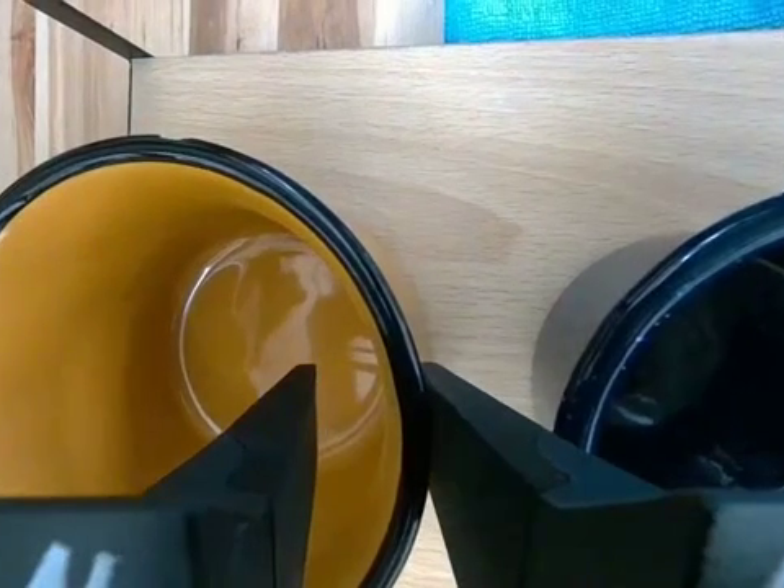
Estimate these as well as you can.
How far are the tips of the gripper jaws from the black mug at <721, 376>, in cm? No need to be exact.
12cm

is the amber mug at <118, 329> on the gripper's right side
No

how far in front of the tool tip is the amber mug at <118, 329>, along the approach
In cm, please. No need to be exact.
4cm

